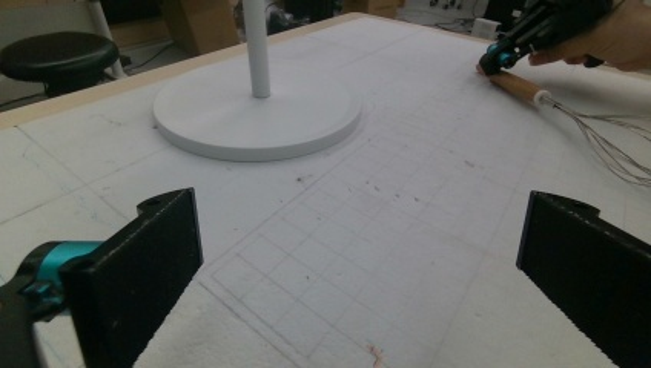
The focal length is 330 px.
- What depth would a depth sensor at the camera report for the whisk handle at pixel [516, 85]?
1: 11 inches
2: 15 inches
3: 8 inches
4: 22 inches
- 2
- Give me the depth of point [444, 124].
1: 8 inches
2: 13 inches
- 2
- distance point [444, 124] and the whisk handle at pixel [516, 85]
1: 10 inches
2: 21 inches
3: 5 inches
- 3
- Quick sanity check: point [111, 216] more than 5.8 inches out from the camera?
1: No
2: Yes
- 2
